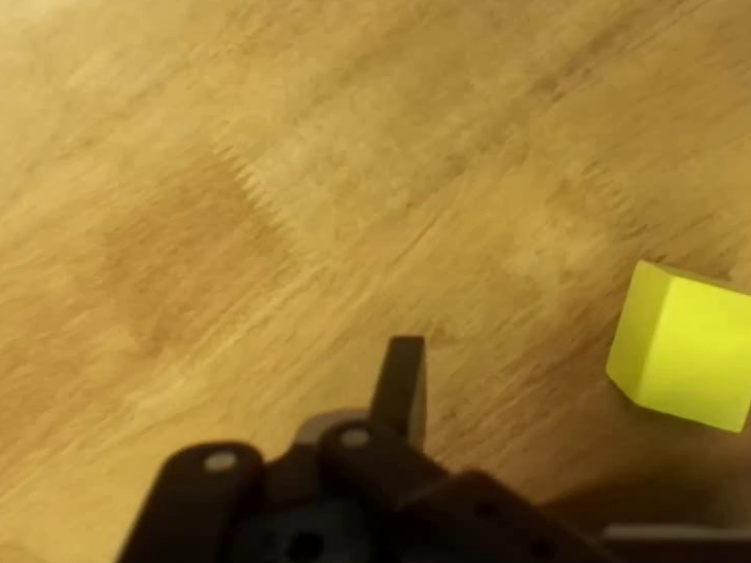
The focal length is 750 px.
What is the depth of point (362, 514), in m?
0.107
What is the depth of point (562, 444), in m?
0.220
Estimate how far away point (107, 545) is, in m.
0.236
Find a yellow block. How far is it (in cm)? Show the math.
Location: (692, 338)
Edge pixels: (671, 413), (710, 281)
Span in pixels = sqrt((710 - 671)^2 + (413 - 281)^2) = 138 px
Physical span: about 3.4 cm
Distance from the camera = focal length * physical span / span in pixels = 750 * 3.4 / 138 = 18.5 cm
